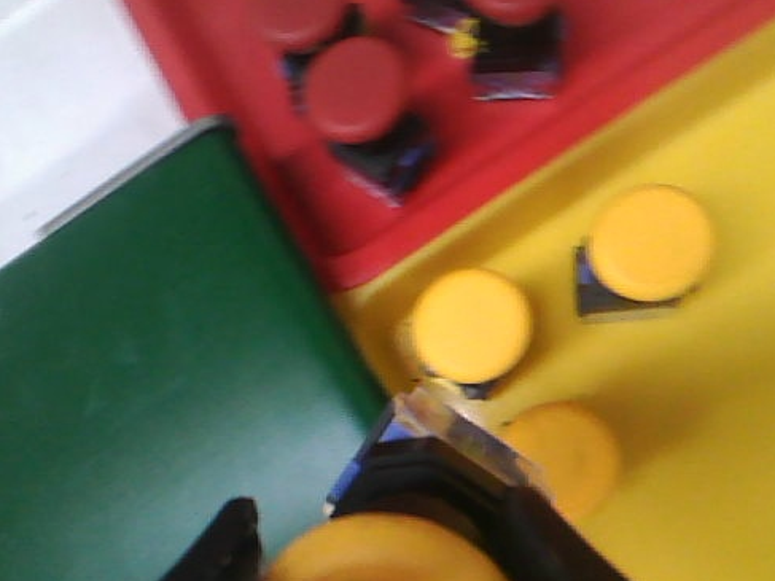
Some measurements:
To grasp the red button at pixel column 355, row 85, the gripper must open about 3.5 centimetres.
